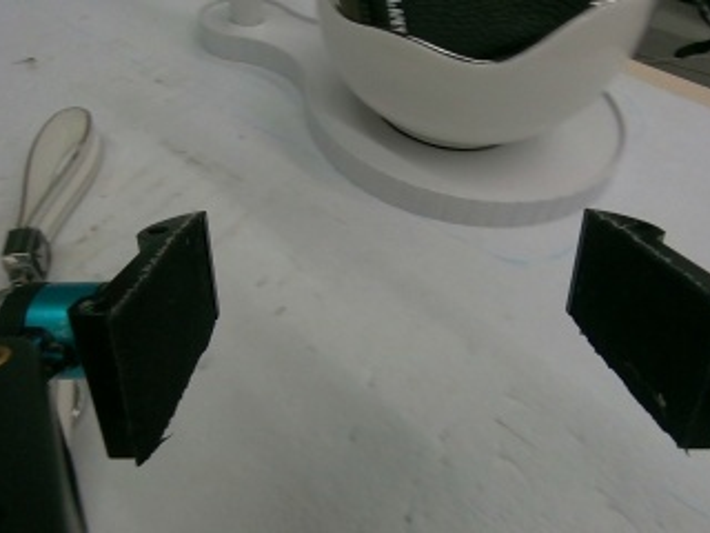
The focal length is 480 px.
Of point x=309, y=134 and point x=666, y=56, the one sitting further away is point x=666, y=56.
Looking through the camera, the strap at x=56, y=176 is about 192 millimeters away.
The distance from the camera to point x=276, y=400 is 154 millimeters.
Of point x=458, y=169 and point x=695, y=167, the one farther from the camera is point x=695, y=167.
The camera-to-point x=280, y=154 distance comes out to 232 millimeters.
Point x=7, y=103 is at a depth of 243 millimeters.
